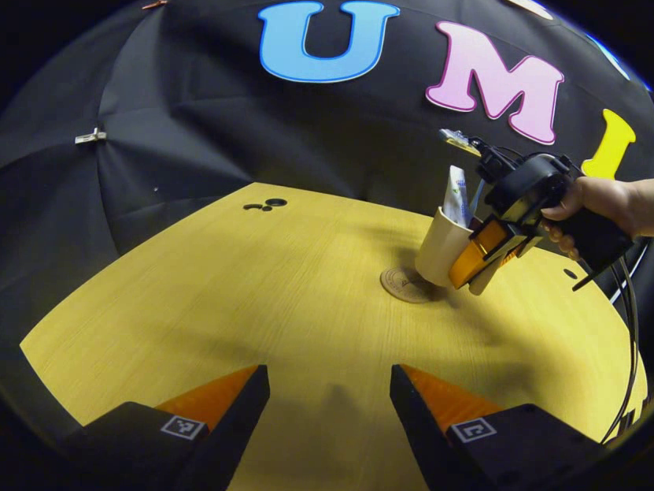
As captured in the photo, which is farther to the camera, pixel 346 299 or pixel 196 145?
pixel 196 145

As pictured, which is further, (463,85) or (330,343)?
(463,85)

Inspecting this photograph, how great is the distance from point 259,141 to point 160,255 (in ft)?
1.342

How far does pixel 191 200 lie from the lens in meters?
0.640

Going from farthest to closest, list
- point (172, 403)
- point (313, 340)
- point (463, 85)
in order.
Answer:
point (463, 85)
point (313, 340)
point (172, 403)

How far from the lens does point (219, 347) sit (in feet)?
0.744

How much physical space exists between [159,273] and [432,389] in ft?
1.212

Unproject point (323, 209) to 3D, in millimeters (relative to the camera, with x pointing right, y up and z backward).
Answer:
(-8, 96, -580)

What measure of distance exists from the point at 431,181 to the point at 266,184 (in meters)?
0.443

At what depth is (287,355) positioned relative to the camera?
23.3cm

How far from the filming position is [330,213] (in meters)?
0.567

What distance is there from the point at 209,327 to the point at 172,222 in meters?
0.524

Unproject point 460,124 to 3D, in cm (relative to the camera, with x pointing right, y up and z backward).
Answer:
(30.2, 31.9, -45.8)

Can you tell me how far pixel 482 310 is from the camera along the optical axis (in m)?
0.319

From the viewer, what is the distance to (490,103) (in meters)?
0.397

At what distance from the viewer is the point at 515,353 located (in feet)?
0.789

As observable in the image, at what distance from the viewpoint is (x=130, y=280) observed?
11.09 inches

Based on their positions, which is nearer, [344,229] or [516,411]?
[516,411]

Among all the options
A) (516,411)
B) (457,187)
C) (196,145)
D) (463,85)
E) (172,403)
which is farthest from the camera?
(196,145)

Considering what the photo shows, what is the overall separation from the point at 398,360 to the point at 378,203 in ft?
1.634

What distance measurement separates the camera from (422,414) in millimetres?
84

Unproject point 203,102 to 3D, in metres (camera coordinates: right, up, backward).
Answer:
(-0.323, 0.427, -0.502)

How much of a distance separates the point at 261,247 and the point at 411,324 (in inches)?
10.62
